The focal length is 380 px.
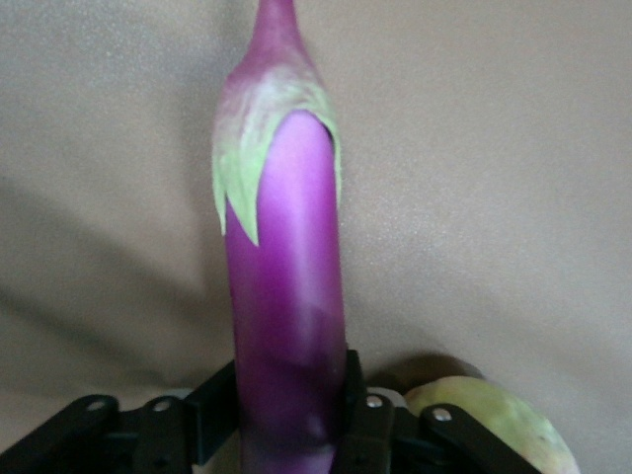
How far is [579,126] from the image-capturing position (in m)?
0.157

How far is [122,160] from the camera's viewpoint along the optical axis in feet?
0.407

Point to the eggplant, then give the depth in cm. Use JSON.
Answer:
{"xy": [286, 326], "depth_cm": 10.9}

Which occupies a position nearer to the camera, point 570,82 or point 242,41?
point 242,41

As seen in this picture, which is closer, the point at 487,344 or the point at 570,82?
the point at 570,82

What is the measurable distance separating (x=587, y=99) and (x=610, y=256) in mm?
73

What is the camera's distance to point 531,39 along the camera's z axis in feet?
0.473

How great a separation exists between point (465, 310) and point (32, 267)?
0.539 ft

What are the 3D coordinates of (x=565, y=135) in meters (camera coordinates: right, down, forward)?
(0.102, -0.044, 0.157)

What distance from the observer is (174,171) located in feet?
0.420

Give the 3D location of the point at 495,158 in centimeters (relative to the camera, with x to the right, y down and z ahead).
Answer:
(7.0, -3.3, 15.2)

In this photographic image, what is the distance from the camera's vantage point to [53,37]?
113 millimetres

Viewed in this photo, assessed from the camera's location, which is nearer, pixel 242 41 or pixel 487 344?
pixel 242 41

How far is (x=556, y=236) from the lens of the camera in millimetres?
167

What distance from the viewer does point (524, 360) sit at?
17.9 cm

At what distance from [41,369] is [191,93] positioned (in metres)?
0.108

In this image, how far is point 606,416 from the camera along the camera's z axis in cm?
20.0

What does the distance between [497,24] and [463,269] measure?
0.094 metres
